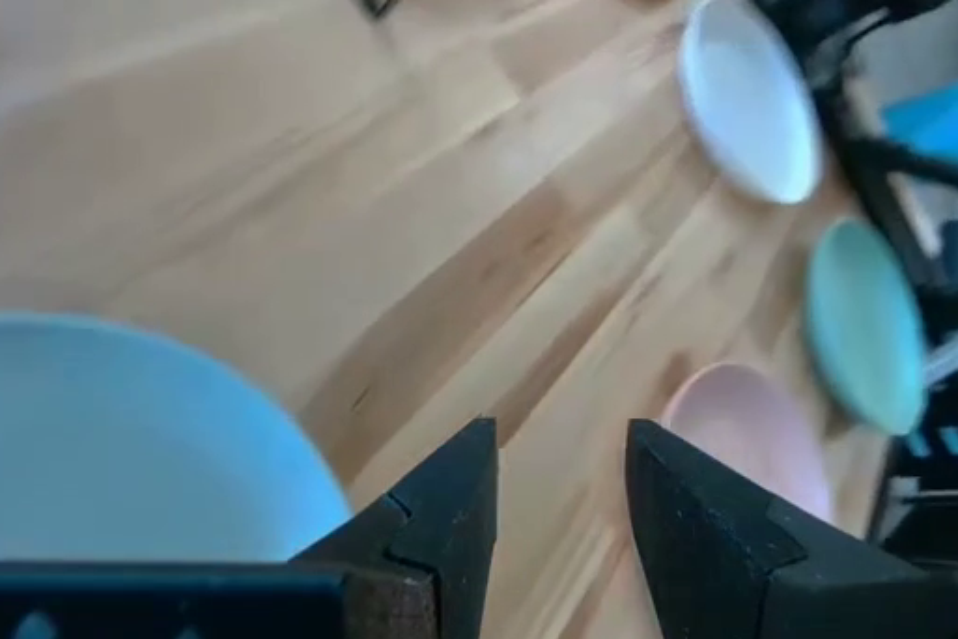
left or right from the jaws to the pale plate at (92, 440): Left.
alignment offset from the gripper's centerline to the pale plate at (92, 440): 0.151 metres to the left / 0.043 metres down.
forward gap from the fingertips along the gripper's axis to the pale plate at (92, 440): 0.079 metres.
